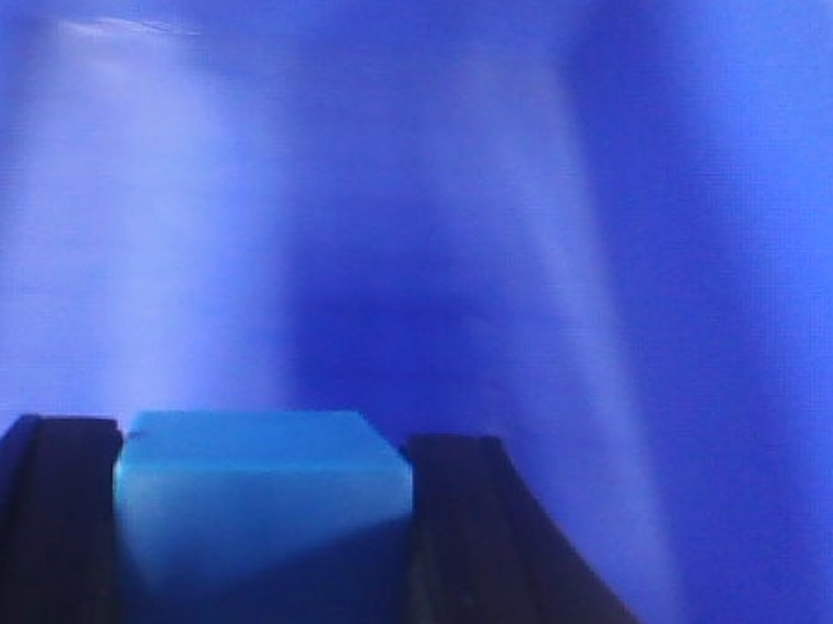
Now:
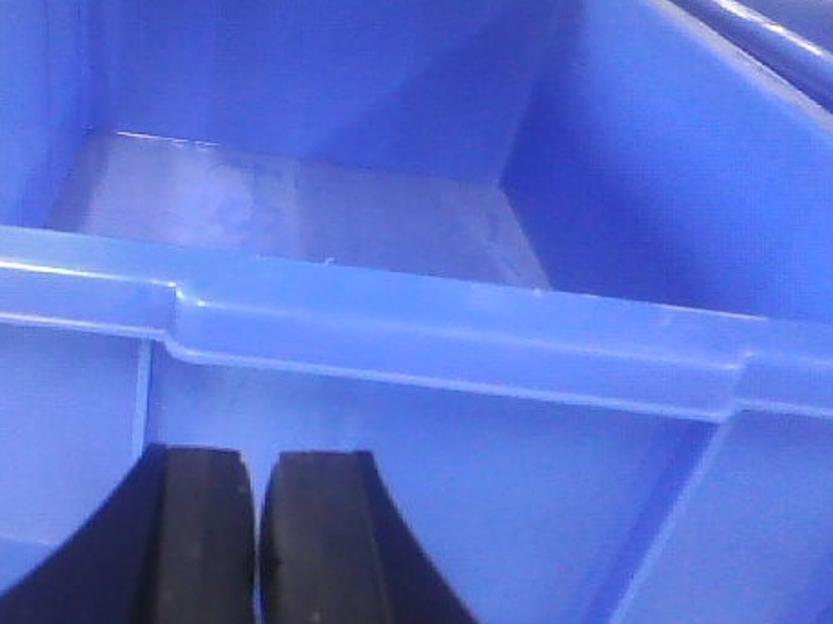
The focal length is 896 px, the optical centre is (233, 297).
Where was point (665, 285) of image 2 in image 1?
[741, 403]
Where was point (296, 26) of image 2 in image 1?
out of view
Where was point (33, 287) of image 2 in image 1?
out of view
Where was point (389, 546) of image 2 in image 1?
on the gripper
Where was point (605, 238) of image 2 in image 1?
[670, 262]
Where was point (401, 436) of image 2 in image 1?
out of view
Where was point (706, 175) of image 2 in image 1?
out of view
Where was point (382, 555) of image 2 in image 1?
on the gripper
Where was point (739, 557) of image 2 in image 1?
out of view
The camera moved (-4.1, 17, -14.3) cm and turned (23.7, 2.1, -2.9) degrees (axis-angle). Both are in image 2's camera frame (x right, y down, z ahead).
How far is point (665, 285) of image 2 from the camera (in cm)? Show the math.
Match in image 1: (741, 403)
Lens distortion: small
Corrected for the turn = (741, 403) rotated by (-23.7, -2.1, 2.9) degrees = (756, 847)
Parallax in y = 847 - 285 = 562 px
Pixels from centre = 847 - 297 = 550 px
Depth = (focal length * move down - pixels from centre * move ahead) / parallax = (896 * 17 - 550 * (-14.3)) / 562 = (15232 - (-7865)) / 562 = 23097 / 562 = 41.1 cm
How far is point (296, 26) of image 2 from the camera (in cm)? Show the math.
Match in image 1: out of view, so can't triangulate
Depth ≈ 60.1 cm
